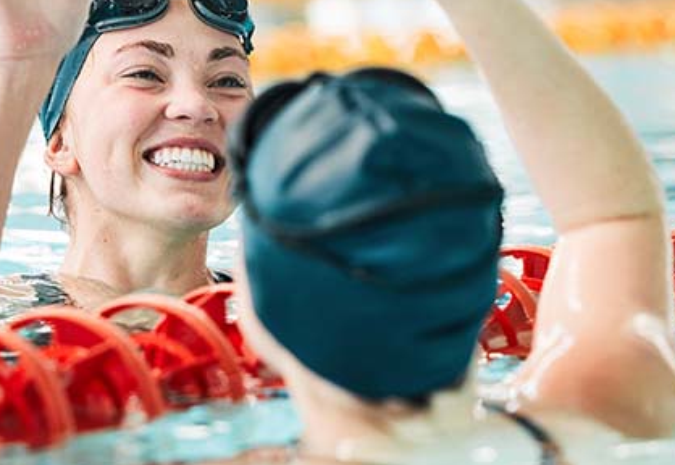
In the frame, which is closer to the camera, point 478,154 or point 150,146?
point 478,154

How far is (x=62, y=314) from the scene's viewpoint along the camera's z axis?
2.88m

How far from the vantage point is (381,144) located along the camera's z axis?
1.95 m

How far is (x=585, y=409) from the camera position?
91.1 inches

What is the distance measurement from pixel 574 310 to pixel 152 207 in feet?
3.86

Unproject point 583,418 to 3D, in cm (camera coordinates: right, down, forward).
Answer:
(29, 22, 231)

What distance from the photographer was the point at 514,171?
6685 mm

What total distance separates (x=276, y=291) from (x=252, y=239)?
0.06 meters

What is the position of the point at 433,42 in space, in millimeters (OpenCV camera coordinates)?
(501, -988, 10125)

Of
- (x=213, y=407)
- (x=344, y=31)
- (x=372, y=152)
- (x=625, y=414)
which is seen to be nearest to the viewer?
(x=372, y=152)

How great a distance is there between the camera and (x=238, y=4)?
3.45 metres

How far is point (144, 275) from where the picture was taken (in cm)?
353

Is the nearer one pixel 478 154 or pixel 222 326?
pixel 478 154

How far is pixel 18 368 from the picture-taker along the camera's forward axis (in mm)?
2777

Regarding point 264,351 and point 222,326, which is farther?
point 222,326

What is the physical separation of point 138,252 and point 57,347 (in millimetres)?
549

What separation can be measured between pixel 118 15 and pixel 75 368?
0.82 metres

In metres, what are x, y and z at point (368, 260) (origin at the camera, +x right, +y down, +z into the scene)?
(0.03, 0.03, 1.96)

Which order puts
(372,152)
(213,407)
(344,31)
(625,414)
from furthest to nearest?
(344,31) → (213,407) → (625,414) → (372,152)

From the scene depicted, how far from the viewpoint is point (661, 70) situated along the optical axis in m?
10.1

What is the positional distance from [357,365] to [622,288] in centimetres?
48

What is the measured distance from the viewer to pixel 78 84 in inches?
139

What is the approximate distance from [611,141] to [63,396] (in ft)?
2.89
